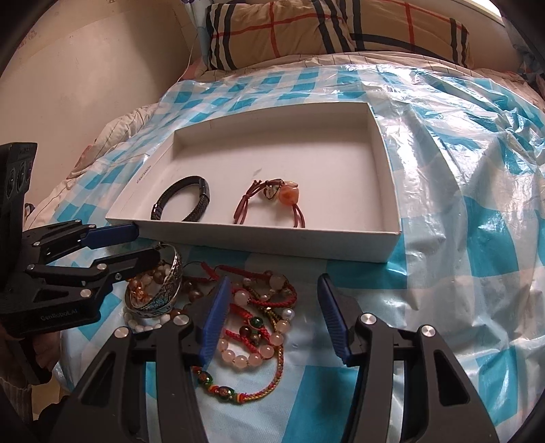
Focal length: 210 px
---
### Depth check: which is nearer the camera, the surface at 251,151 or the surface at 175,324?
The surface at 175,324, I think.

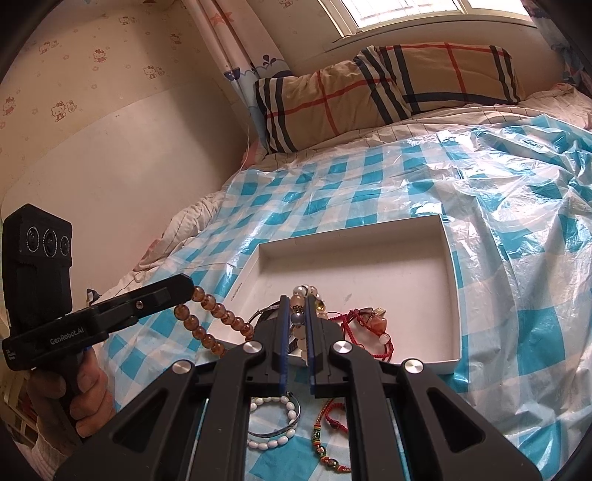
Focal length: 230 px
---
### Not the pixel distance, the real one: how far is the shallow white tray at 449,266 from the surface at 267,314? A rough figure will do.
roughly 228 mm

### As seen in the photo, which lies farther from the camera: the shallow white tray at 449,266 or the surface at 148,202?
The farther one is the surface at 148,202.

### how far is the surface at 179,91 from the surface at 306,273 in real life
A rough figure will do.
1192 mm

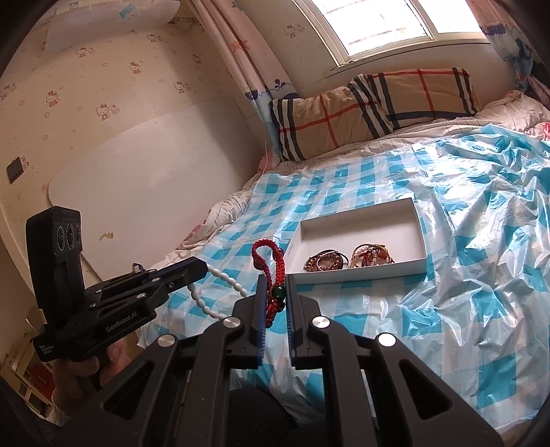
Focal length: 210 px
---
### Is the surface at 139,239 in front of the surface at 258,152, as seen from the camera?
yep

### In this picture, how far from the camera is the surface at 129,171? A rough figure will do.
Roughly 755 mm.

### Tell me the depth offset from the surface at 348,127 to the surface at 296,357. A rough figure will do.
Approximately -860 mm.

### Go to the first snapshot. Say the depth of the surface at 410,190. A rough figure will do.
Approximately 145 mm.

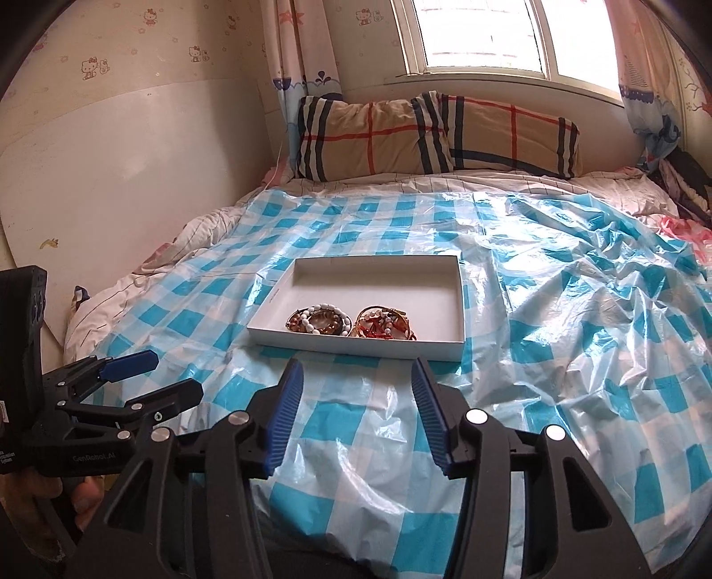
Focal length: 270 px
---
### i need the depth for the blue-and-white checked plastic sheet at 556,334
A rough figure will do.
It's roughly 269 mm from the lens.

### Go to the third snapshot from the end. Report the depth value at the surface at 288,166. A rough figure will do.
Roughly 830 mm from the viewpoint.

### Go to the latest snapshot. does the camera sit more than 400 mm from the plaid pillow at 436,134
yep

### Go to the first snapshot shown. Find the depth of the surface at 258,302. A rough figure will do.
The surface at 258,302 sits about 125 mm away.

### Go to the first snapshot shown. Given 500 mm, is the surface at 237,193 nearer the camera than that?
yep

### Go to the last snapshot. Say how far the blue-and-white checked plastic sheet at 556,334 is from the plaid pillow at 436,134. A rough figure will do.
My estimate is 908 mm.

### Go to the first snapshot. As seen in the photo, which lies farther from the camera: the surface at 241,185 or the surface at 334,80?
I'd go with the surface at 334,80.

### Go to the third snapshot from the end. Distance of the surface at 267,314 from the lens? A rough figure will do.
Close to 289 mm.

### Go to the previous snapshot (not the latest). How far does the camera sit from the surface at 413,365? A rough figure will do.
I'd say 49 mm.

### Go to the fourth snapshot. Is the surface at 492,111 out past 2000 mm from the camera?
nope

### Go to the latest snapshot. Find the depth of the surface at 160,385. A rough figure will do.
Maybe 312 mm.

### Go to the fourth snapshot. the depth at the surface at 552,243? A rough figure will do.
436 mm.

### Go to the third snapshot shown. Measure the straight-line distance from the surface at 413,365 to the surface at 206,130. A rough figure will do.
1342 mm

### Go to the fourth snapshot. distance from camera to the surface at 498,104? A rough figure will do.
About 768 mm from the camera.

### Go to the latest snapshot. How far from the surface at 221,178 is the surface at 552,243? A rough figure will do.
Straight line: 1209 mm.

